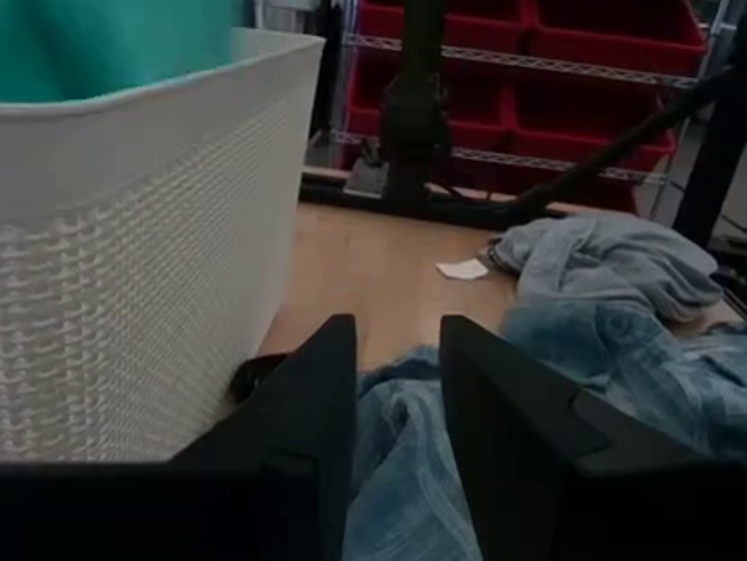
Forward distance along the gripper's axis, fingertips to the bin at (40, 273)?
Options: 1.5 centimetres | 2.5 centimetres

1.5 centimetres

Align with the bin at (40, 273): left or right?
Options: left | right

left

